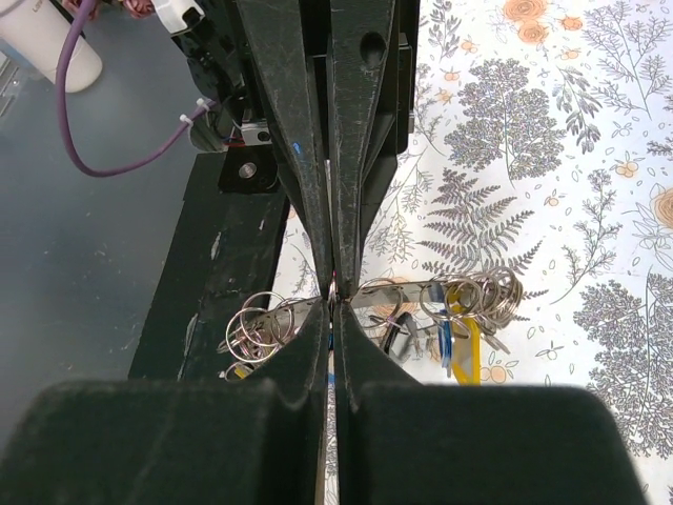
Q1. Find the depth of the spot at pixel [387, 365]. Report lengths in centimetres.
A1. About 8.8cm.

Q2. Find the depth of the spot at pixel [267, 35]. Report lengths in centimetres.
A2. About 12.8cm.

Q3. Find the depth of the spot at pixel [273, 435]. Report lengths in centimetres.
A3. About 3.9cm.

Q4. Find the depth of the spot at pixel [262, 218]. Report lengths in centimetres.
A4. About 42.3cm.

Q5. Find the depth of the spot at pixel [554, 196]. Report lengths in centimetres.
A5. About 35.3cm.

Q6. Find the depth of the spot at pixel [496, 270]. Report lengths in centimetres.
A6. About 33.8cm.

